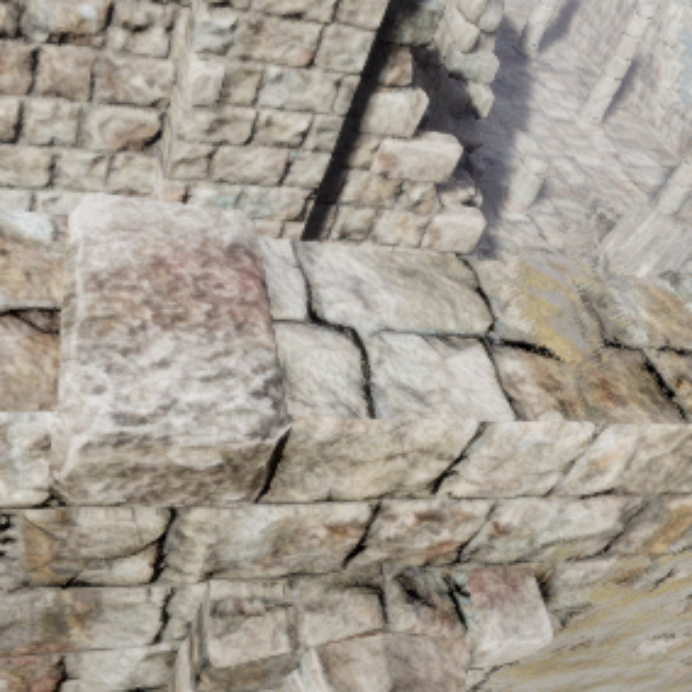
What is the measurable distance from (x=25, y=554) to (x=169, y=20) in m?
4.21

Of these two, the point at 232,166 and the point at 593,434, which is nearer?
the point at 593,434

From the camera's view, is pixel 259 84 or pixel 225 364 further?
pixel 259 84

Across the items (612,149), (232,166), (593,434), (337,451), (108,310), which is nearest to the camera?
(108,310)

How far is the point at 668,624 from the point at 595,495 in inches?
67.5

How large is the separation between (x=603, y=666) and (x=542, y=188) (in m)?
13.5

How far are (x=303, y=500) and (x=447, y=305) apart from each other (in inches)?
31.7

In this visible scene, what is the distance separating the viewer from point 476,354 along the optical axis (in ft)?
8.29

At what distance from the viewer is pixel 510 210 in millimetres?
15440

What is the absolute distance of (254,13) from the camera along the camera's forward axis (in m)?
5.18

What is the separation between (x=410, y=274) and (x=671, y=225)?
1397 centimetres

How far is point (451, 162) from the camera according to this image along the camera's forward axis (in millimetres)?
7015

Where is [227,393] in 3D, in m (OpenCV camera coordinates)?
(-0.31, 0.12, 2.06)

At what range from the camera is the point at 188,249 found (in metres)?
2.38

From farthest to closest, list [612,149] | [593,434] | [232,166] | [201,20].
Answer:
1. [612,149]
2. [232,166]
3. [201,20]
4. [593,434]

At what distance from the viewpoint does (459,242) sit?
7.81m

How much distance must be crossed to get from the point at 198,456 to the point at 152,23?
427 centimetres

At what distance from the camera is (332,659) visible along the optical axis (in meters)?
2.72

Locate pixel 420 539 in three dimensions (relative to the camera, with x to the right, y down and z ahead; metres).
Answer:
(0.26, 0.68, 2.81)

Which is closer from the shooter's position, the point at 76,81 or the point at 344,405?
the point at 344,405

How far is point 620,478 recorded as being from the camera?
2.81 meters

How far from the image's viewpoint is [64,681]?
305 centimetres

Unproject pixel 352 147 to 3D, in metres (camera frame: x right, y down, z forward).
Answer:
(0.05, -1.74, 6.65)
